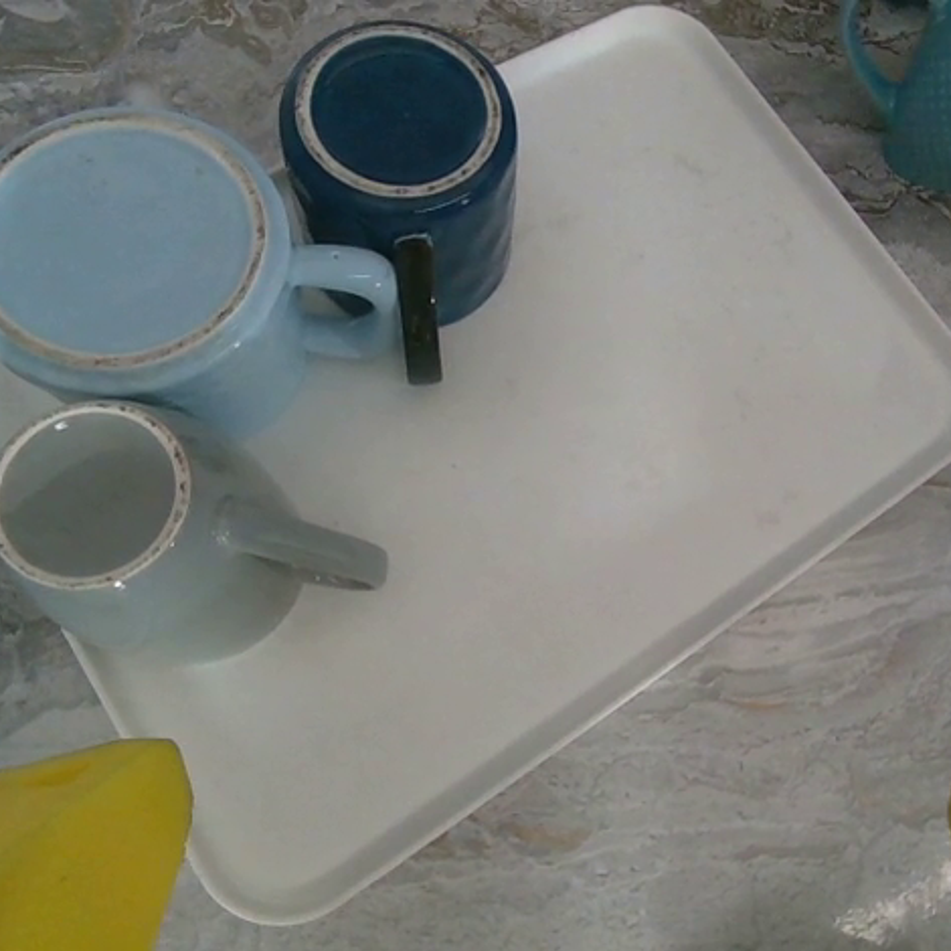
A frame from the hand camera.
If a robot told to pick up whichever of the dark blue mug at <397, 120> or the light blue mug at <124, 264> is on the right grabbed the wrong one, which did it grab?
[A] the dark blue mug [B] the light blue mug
B

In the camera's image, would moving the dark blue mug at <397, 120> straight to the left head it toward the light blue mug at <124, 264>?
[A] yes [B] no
A

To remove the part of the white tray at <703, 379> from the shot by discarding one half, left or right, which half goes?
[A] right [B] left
A

